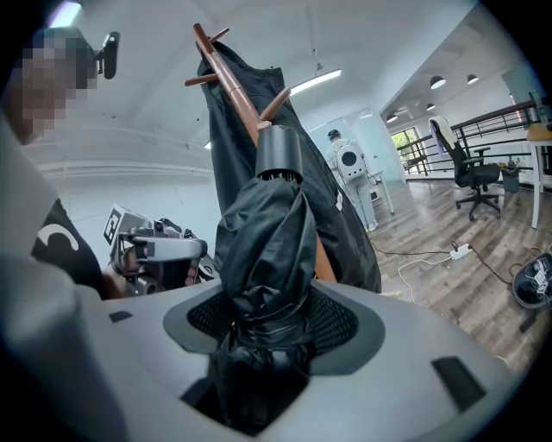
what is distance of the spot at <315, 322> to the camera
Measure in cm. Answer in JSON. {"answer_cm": 8.6}
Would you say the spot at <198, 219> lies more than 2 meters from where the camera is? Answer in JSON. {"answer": true}
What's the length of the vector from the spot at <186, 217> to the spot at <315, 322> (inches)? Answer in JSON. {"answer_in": 148.6}
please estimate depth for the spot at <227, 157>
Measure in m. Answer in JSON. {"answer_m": 0.296}
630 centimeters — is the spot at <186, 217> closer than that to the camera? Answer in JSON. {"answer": true}
